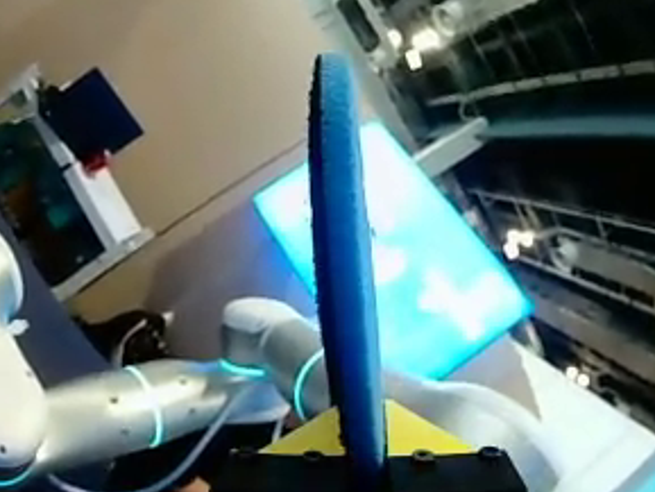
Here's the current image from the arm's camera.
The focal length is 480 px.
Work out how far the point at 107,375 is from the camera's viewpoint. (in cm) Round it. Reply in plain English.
I'd estimate 49 centimetres.

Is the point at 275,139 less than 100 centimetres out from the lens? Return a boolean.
false

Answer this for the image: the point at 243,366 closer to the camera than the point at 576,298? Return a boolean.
true

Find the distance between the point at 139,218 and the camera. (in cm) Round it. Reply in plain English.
That's 211 centimetres.

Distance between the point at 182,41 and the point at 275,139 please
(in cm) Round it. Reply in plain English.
~68 centimetres

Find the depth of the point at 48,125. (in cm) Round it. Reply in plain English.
Around 143 centimetres.

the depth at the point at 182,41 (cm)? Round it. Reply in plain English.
210 centimetres from the camera.

